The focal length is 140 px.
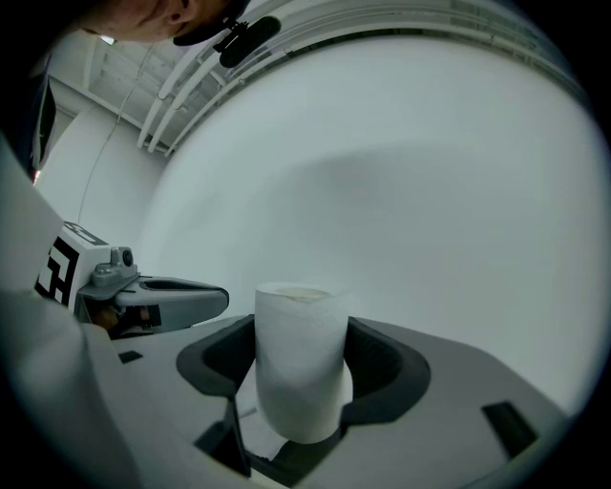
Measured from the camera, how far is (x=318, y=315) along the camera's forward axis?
0.213 feet

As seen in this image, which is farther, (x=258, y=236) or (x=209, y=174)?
(x=209, y=174)

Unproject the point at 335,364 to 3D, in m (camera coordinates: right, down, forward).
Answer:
(0.018, 0.070, 0.069)

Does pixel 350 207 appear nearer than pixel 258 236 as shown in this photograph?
Yes

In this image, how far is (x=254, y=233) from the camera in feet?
0.69

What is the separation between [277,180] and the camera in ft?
0.71

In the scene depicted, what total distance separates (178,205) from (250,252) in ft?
1.62

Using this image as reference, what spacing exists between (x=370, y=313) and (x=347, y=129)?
257mm

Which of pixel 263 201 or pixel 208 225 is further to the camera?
pixel 208 225

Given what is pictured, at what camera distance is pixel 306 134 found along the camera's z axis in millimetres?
222

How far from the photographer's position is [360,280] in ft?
0.44

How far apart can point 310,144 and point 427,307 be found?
26.7 cm

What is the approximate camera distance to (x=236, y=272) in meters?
0.21

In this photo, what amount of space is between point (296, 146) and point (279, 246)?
179 mm

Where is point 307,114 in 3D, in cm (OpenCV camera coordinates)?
(0.5, -27.4, 24.2)

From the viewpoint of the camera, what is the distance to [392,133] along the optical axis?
0.15 metres

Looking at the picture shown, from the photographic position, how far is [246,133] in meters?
0.33

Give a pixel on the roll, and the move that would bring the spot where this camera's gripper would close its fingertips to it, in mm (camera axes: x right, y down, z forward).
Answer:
(301, 362), offset (5, 8, -44)
